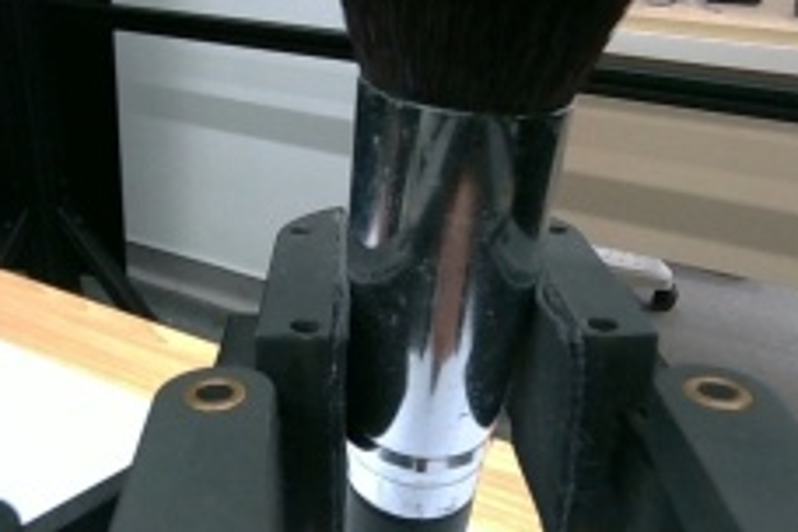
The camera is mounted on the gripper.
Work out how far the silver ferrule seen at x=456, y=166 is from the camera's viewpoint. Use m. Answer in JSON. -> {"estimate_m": 0.074}
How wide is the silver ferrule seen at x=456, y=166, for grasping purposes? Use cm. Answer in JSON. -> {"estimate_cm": 2.1}
